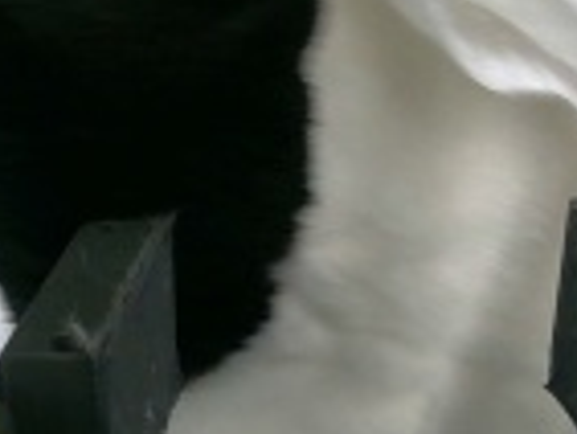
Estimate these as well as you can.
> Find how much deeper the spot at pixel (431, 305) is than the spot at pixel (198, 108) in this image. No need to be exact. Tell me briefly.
That's about 2 cm.
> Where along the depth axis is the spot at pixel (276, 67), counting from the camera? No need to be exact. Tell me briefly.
The camera is 11 cm from the spot at pixel (276, 67).
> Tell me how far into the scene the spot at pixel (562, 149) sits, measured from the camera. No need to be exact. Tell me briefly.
13 cm, roughly.
